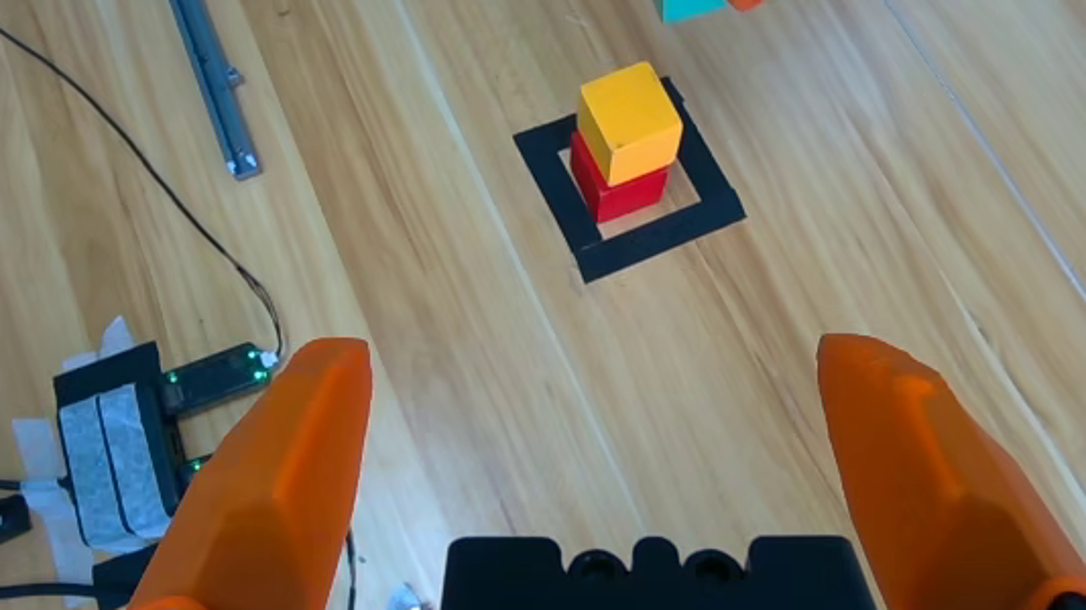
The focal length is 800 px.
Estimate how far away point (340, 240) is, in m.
0.451
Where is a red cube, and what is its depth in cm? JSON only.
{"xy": [609, 202], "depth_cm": 43.7}
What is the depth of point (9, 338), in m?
0.430
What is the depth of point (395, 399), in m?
0.426
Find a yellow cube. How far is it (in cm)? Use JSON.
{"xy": [631, 125], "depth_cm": 38.8}
